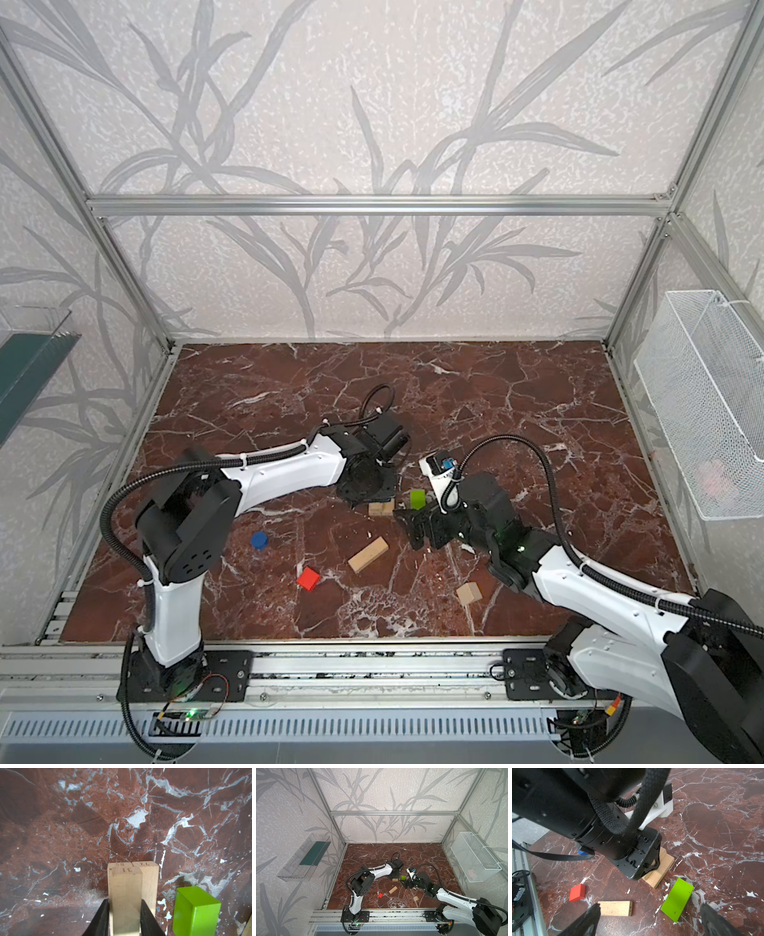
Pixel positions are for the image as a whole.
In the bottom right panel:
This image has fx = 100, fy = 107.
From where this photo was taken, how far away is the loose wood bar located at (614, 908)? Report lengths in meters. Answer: 0.202 m
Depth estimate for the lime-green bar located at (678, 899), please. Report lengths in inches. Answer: 6.6 in
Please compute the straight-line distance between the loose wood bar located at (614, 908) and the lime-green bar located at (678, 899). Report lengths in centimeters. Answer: 12.5 cm
